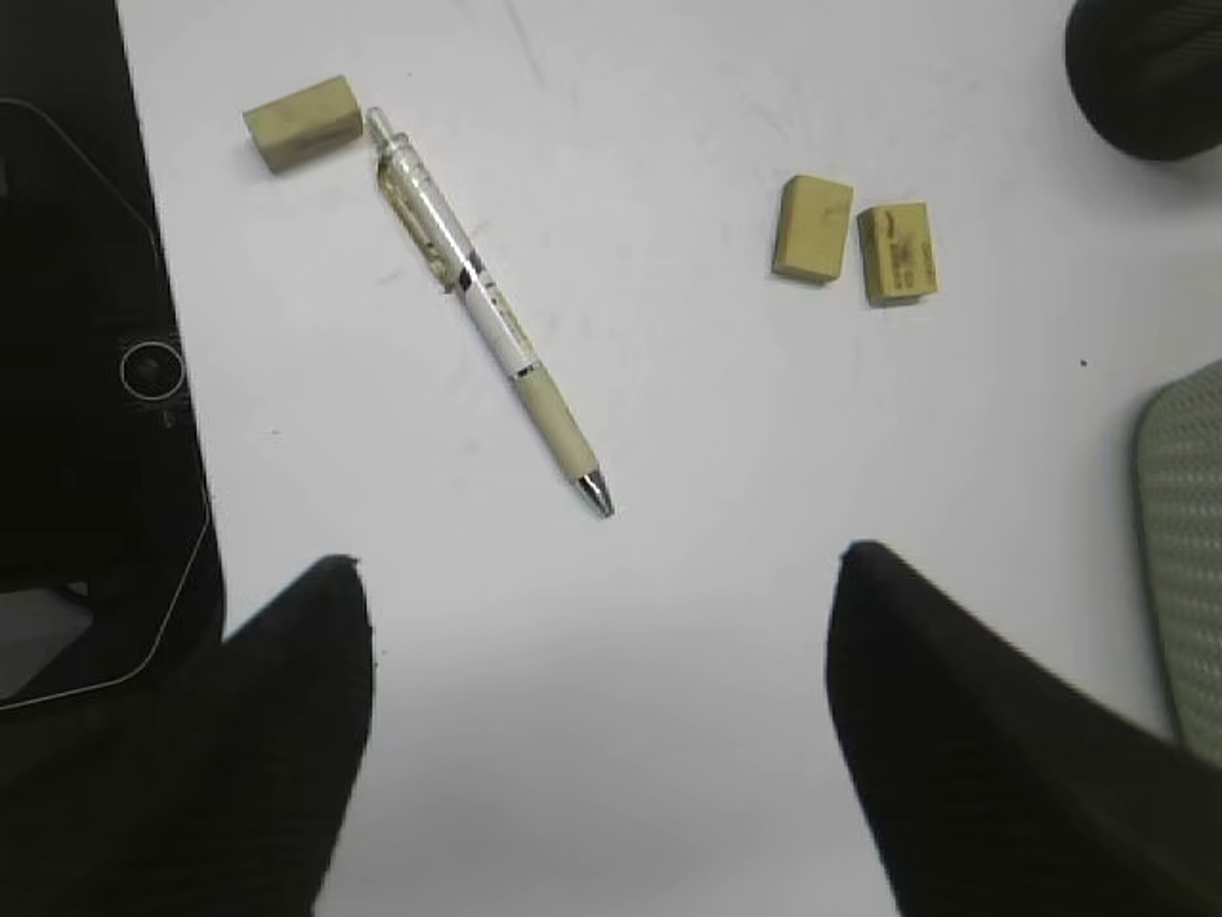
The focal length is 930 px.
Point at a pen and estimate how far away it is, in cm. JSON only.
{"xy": [413, 195], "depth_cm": 29.5}
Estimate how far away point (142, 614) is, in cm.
75.7
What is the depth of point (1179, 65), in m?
0.32
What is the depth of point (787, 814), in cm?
31.2
